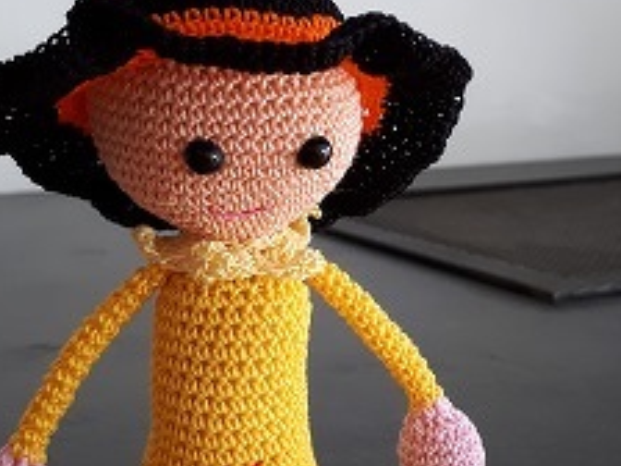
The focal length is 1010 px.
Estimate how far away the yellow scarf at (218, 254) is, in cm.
26.9
